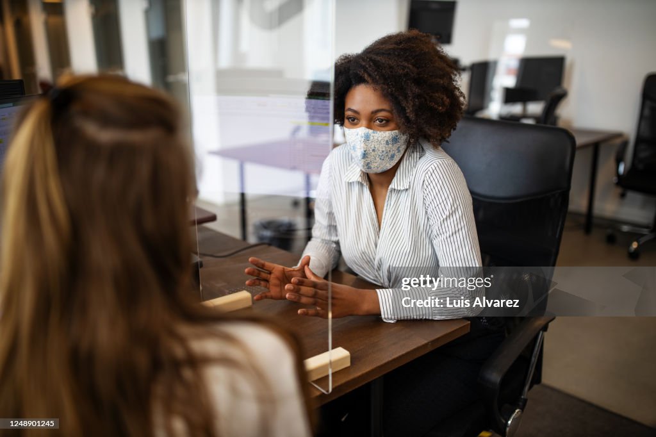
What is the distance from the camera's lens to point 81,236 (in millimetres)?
544

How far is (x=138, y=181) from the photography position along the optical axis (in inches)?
21.2

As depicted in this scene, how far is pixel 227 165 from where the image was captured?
8.21 ft

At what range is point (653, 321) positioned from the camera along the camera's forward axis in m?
2.63

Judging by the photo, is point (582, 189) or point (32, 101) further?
point (582, 189)

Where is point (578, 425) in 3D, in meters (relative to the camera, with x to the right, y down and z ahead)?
(0.87, 0.72, 1.88)

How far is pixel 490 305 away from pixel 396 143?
0.47m

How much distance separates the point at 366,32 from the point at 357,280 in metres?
4.61

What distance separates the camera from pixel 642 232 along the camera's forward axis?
3711 mm

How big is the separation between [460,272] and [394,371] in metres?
0.30

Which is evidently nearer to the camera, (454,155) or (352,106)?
(352,106)

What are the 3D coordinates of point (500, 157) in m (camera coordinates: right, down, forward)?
(0.49, -0.17, 1.53)

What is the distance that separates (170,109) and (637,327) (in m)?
2.69

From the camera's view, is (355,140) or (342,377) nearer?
(342,377)

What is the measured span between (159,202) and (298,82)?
179cm

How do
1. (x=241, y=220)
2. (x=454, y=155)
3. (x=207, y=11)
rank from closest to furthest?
1. (x=454, y=155)
2. (x=241, y=220)
3. (x=207, y=11)

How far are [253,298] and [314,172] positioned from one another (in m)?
0.53

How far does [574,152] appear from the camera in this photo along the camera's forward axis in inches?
56.4

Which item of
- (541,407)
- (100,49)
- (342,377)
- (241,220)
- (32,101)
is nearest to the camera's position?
(32,101)

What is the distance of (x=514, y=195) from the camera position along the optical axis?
150 cm

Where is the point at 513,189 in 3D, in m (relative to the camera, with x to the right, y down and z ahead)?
(0.52, -0.08, 1.50)

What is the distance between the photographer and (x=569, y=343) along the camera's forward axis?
8.07ft

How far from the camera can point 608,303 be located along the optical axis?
5.64 feet
